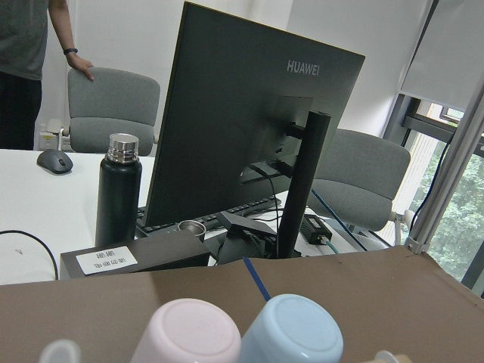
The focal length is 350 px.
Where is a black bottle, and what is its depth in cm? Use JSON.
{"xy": [119, 173], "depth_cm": 59.0}
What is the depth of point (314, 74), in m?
0.644
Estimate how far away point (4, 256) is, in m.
0.594
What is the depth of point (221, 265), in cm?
52.7
